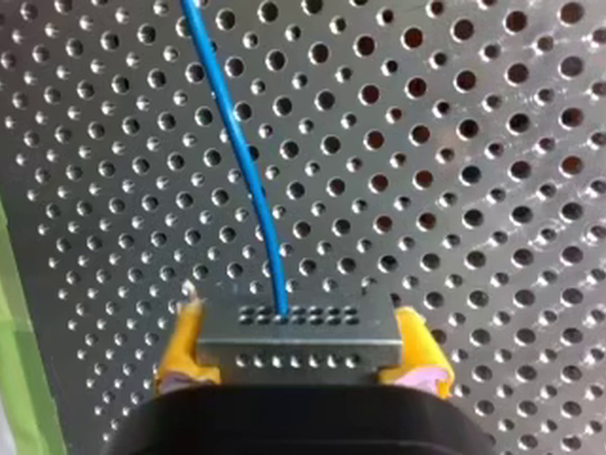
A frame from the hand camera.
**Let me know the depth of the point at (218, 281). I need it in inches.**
About 12.0 in

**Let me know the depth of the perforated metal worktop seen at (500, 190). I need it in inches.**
About 10.1 in

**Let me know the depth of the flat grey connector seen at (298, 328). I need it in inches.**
About 4.4 in

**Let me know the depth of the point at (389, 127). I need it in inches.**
About 10.1 in

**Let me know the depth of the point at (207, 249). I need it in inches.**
About 11.8 in

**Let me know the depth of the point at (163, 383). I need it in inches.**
About 4.4 in

